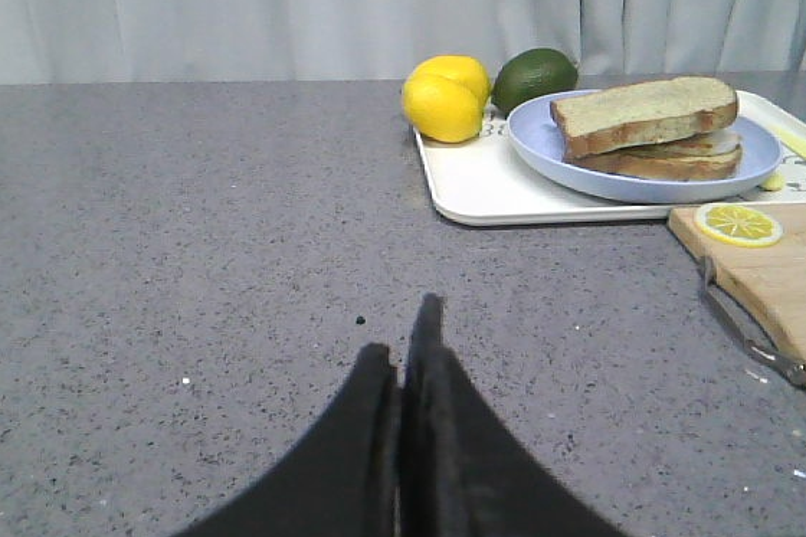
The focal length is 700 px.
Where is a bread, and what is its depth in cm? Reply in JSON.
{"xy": [645, 113], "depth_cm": 56.7}
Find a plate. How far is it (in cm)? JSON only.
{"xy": [760, 160], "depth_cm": 58.3}
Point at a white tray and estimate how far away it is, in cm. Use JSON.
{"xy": [481, 187], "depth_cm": 58.6}
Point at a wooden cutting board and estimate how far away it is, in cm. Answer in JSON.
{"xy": [805, 285], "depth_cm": 43.7}
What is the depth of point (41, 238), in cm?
50.8
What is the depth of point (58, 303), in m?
0.440
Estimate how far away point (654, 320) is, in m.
0.431
